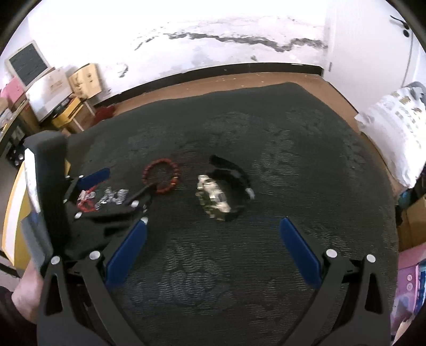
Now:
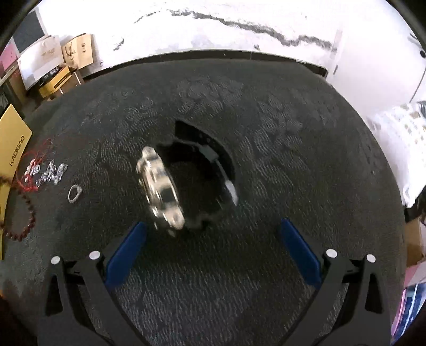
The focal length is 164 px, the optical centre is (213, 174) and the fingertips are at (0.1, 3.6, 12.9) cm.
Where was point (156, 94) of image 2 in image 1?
[187, 131]
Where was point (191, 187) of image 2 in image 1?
[226, 193]
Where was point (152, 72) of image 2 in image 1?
[176, 111]
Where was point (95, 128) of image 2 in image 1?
[145, 160]
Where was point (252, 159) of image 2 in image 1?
[260, 173]
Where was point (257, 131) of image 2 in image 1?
[261, 153]
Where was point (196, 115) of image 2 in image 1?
[221, 148]
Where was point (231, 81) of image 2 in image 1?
[240, 114]
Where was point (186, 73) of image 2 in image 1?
[204, 110]
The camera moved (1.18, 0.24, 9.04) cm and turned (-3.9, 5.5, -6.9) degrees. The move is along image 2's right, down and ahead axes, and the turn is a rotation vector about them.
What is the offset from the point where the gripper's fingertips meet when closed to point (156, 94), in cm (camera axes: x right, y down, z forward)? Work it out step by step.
In image 1: (187, 131)
Lens distortion: too large to triangulate
Depth by eye ~ 19.4 cm
Right of the camera ~ -7.8 cm
Down from the camera ~ -11.0 cm
Offset = (right, down, depth) - fingertips = (-7.8, -11.0, 19.4) - (0.1, 3.6, 12.9) = (-7.9, -14.6, 6.5) cm
Between the fingers? no
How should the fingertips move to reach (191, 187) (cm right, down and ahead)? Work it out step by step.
In image 1: (226, 193)
Lens distortion: too large to triangulate
Depth by eye ~ 12.9 cm
Right of the camera = (x - centre x) * depth / focal length = (191 - 213) * 12.9 / 164 = -1.7 cm
Down from the camera = (y - centre y) * depth / focal length = (187 - 174) * 12.9 / 164 = 1.0 cm
Offset = (right, down, depth) - fingertips = (-1.7, 1.0, 12.9) - (0.1, 3.6, 12.9) = (-1.8, -2.6, 0.0) cm
Between the fingers? no
